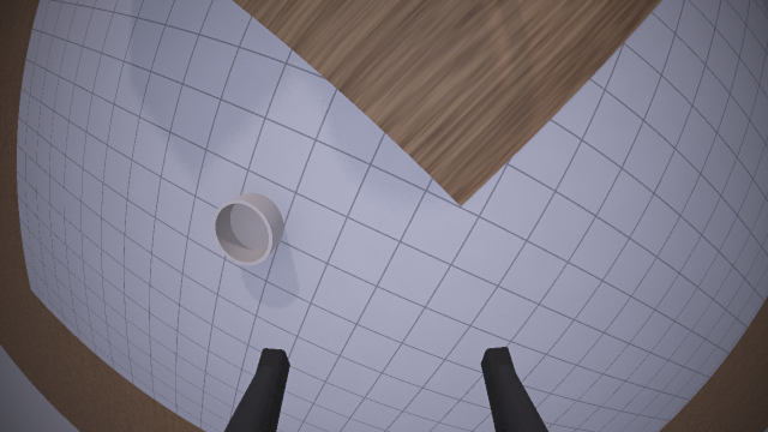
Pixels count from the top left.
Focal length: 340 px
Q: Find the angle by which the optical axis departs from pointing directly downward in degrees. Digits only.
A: 19
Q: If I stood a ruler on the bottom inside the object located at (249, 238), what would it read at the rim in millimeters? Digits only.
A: 15
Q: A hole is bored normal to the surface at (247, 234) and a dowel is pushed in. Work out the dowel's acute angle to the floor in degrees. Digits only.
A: 90
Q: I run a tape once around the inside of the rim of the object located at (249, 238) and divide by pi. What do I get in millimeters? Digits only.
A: 33
